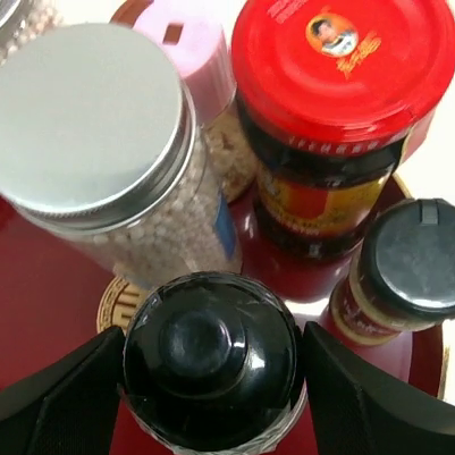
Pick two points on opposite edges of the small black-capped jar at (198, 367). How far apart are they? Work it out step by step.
Physical size ~ 5.2 cm
Edges: (124, 367), (301, 367)
Size in pixels = 301 - 124 = 177 px
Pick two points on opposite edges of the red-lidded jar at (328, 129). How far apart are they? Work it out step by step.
Physical size ~ 5.5 cm
Edges: (244, 129), (427, 129)
Size in pixels = 427 - 244 = 183 px
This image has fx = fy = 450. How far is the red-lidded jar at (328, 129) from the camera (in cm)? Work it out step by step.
Depth = focal length * physical size / size in pixels = 450 * 5.5 / 183 = 13.5 cm
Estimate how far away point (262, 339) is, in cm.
12.8
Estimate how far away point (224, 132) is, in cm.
24.9
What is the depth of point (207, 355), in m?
0.115
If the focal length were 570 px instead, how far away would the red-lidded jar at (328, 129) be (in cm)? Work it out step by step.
Depth = focal length * physical size / size in pixels = 570 * 5.5 / 183 = 17.1 cm
